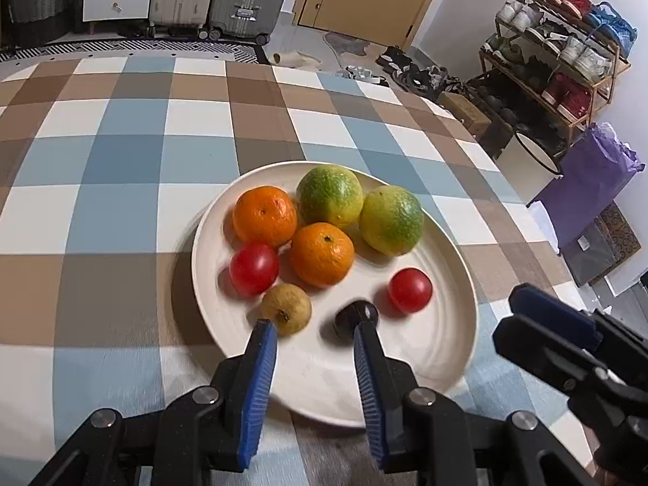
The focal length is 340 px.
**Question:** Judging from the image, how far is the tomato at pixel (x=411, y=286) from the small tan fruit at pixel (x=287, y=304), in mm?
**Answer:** 88 mm

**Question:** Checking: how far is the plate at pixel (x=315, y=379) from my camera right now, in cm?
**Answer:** 19 cm

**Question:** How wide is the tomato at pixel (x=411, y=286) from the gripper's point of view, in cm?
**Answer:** 3 cm

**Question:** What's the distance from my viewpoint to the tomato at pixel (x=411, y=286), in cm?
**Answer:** 22 cm

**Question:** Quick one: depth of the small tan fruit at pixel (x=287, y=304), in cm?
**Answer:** 18 cm

